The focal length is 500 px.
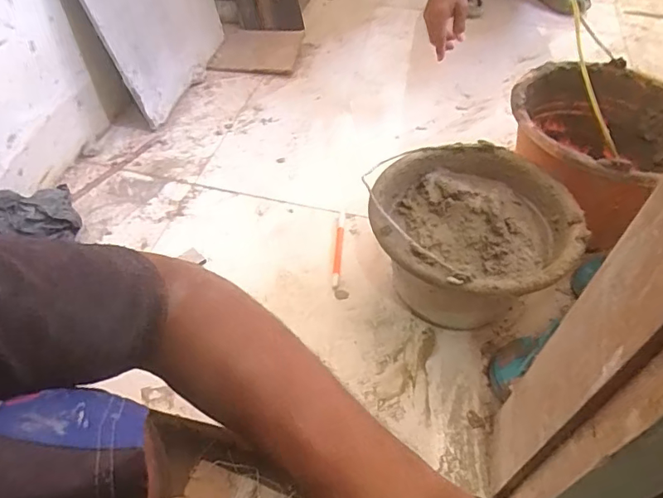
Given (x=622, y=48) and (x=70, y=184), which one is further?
(x=622, y=48)

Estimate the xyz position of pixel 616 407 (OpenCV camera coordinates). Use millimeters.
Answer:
(186, 104, 329)

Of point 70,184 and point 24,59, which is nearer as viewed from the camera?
point 24,59

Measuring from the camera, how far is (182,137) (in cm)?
95.3

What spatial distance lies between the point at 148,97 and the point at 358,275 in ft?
1.824

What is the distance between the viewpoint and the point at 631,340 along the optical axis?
313mm

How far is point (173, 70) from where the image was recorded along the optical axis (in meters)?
1.000

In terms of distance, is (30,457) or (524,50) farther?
(524,50)

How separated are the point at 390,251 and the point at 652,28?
1221 millimetres

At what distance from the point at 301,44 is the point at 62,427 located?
1074 mm

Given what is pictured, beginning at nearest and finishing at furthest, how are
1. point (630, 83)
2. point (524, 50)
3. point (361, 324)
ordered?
point (361, 324) < point (630, 83) < point (524, 50)

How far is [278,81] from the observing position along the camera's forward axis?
42.61 inches

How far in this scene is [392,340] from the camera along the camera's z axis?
2.233 ft

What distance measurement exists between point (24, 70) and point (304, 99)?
0.494m

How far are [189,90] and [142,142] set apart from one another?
168 millimetres

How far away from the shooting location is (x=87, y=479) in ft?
0.750

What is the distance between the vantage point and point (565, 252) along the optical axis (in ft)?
1.907

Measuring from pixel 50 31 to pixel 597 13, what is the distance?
4.251 feet

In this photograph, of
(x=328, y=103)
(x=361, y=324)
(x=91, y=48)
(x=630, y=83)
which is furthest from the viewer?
(x=328, y=103)

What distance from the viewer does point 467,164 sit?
704 millimetres

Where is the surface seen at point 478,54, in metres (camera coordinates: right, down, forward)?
(0.337, -0.446, 1.155)

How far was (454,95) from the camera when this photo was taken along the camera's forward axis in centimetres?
105.1

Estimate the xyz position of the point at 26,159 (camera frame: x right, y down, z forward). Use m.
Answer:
(-0.471, -0.138, 0.785)
